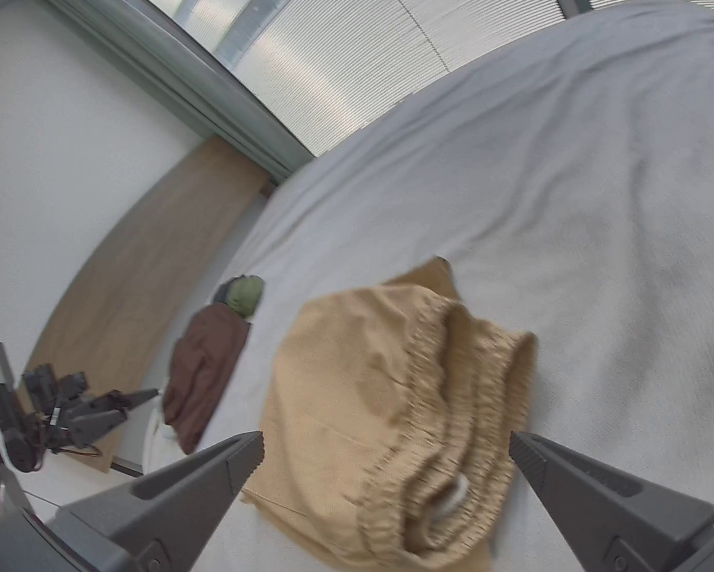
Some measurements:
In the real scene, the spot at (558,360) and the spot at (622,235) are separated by eleven centimetres, point to point.
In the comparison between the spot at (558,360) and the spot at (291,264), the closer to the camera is the spot at (558,360).
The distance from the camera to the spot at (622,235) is fourteen centimetres.
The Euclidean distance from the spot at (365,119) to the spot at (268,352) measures one hundred nineteen centimetres.
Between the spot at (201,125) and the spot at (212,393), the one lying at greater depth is the spot at (201,125).
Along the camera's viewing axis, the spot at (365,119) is one hundred seventeen centimetres out.
